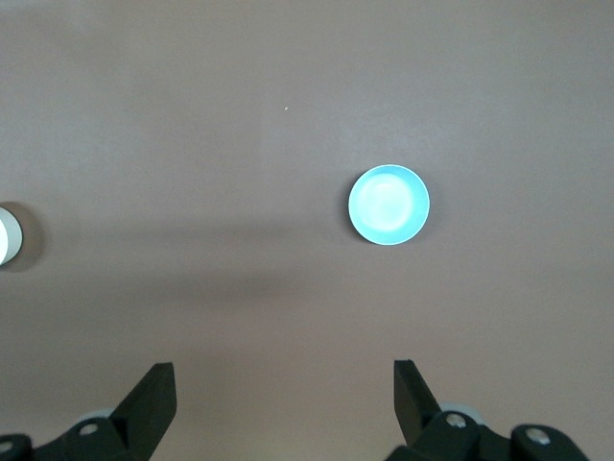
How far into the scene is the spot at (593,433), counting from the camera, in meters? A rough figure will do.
Around 0.64 m.
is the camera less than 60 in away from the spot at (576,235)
Yes.
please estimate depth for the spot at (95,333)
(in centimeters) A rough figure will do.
Around 65 cm.
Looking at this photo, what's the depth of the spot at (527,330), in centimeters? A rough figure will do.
Around 62 cm.
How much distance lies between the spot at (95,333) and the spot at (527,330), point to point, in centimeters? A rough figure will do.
Around 74 cm.
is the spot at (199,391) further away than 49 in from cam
No.
